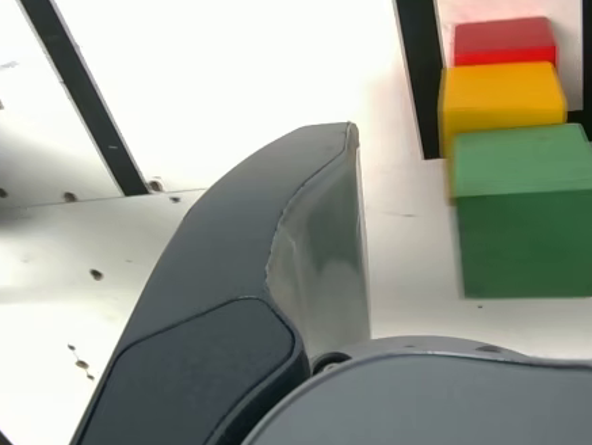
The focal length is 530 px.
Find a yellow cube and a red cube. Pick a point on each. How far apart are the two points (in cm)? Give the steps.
Yellow cube: pixel (505, 95), depth ≈ 18.1 cm
Red cube: pixel (520, 40), depth ≈ 21.1 cm
Gap across the image ≈ 3.1 cm
Depth gap = 21.1 − 18.1 = 3.0 cm
Total distance = √(gap across the image² + depth gap²) = √(3.1² + 3.0²) = 4.3 cm
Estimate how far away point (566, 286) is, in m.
0.160
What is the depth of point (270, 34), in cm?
25.8
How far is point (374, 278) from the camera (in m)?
0.331
